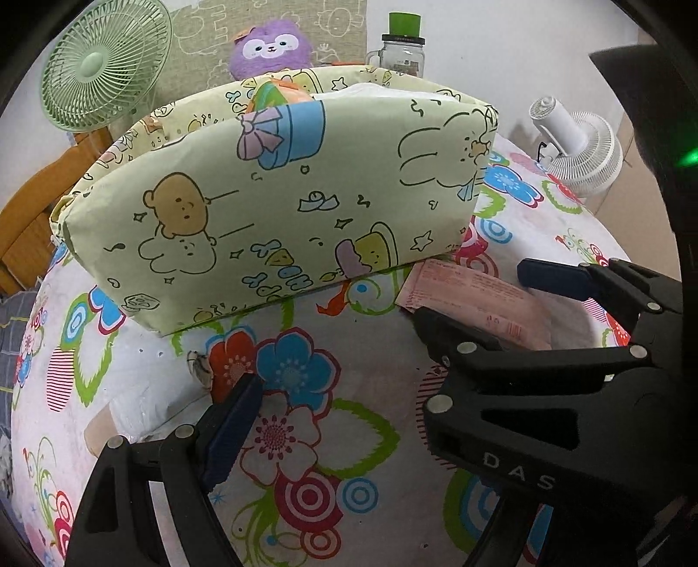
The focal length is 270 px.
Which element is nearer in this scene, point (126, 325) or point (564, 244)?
point (126, 325)

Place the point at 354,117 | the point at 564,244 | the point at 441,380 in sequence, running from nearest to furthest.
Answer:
the point at 354,117 → the point at 441,380 → the point at 564,244

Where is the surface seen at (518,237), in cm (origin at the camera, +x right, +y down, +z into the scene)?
(13.0, -5.3, 17.6)

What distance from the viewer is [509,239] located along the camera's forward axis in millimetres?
174

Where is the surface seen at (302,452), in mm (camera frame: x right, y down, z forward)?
(-21, 64, 102)

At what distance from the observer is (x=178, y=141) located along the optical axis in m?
0.057

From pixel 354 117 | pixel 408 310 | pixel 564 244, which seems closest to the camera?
pixel 354 117

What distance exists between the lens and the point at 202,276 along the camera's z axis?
0.100 m

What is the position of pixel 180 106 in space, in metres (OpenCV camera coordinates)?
(-0.133, -0.154, 0.132)

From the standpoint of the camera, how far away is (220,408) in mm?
84

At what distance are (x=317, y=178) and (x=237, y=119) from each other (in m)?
0.035

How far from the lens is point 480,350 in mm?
81

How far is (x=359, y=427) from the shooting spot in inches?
4.28

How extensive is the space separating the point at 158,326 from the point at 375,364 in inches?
4.63

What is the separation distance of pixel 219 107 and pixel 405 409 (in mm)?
240

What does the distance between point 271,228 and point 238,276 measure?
0.029 metres

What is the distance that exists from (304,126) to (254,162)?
0.063ft

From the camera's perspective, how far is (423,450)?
0.335 feet

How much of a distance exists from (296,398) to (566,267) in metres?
0.159

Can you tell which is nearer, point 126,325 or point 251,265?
point 251,265

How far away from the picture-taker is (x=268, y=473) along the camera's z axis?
0.316ft

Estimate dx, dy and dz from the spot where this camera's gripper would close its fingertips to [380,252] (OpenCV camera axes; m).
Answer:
(0.014, -0.061, 0.001)

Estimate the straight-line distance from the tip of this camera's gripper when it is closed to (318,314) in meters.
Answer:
0.036

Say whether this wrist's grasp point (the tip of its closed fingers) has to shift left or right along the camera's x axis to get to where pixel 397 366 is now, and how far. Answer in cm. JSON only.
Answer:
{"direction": "right", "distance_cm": 2.2}

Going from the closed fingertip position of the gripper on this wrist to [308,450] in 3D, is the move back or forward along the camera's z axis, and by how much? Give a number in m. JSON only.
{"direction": "back", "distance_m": 0.028}

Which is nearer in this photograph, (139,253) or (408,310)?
(139,253)

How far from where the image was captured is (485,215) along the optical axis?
189mm
